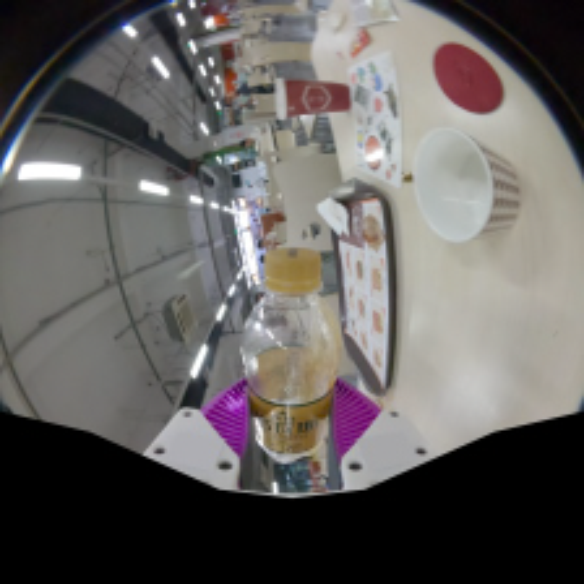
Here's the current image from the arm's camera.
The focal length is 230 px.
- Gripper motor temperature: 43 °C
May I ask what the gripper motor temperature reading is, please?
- 43 °C.
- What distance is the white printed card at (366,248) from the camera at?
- about 40 centimetres
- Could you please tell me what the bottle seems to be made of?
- Clear plastic.
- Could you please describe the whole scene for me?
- A wide-angle camera looks out over a gripper with purple fingers that holds a bottle with a yellowish cap. The picture is turned sideways, with a pale table on the right holding a tray, an open white cup, a red disc and some printed paper. On the left is a high ceiling with rows of bright lights.
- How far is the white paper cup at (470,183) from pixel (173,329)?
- about 451 centimetres
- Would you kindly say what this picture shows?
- It shows a gripper holding a partly filled bottle beside a pale table with a tray and cups, in a large indoor space.
